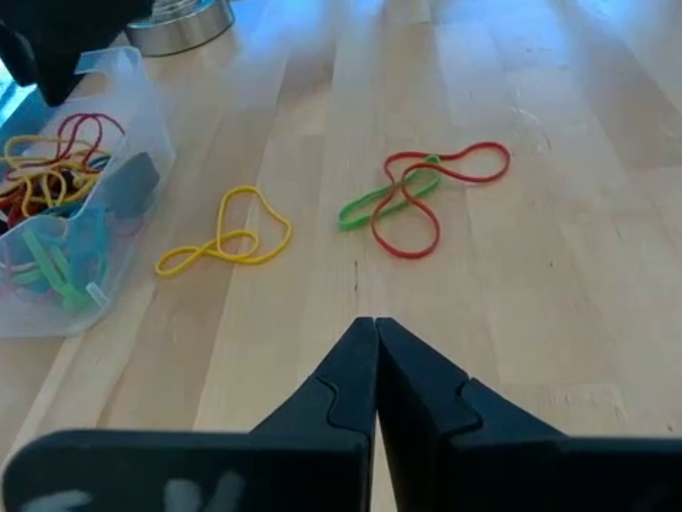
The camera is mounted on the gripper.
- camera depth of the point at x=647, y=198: 0.259 m
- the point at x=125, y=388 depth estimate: 0.225 m
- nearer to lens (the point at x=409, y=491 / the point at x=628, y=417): The point at x=409, y=491
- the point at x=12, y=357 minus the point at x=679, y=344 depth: 0.047 m
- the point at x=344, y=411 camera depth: 0.063 m
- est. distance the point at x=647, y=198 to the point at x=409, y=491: 0.249 m
